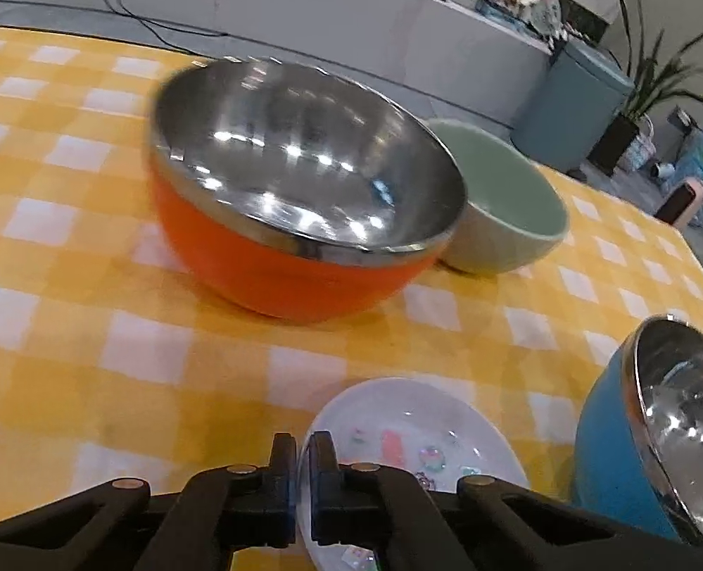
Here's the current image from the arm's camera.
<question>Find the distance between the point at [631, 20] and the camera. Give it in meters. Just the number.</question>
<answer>1.515</answer>
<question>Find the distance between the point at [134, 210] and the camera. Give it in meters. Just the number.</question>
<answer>0.222</answer>
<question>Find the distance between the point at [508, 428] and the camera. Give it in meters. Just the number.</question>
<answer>0.220</answer>
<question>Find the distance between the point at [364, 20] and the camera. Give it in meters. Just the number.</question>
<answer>1.346</answer>
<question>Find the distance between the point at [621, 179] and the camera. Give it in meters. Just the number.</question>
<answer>1.777</answer>
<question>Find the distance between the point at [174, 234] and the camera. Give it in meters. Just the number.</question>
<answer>0.170</answer>
